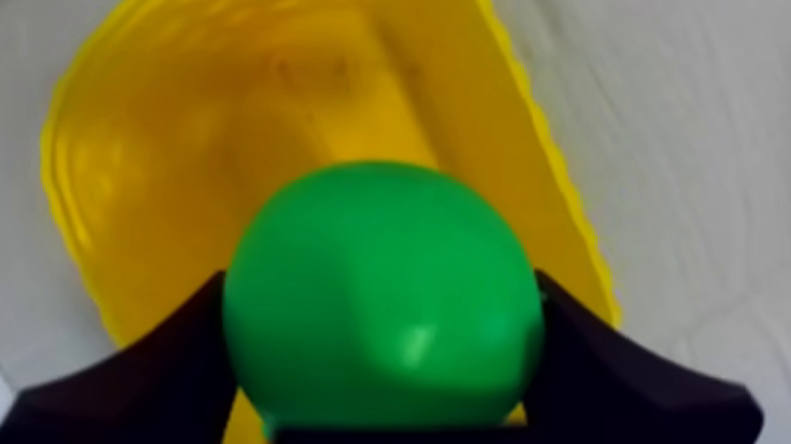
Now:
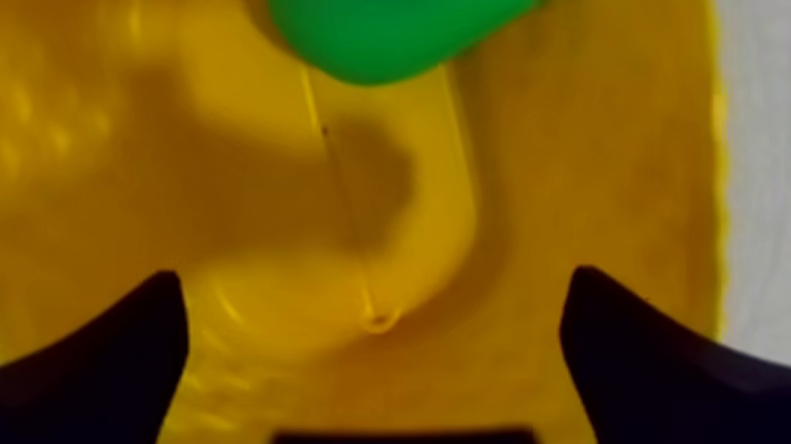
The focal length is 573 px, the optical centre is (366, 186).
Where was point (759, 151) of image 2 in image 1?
[697, 140]
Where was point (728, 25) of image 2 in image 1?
[637, 49]
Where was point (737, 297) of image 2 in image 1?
[716, 266]
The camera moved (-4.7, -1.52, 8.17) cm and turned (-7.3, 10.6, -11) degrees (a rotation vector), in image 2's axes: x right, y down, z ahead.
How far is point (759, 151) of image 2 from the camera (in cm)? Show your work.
Match in image 1: (697, 140)
Lens distortion: too large to triangulate
Depth by eye ≈ 21.4 cm
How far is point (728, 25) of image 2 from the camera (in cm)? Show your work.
Match in image 1: (637, 49)
Lens distortion: too large to triangulate
Depth by eye ≈ 19.8 cm
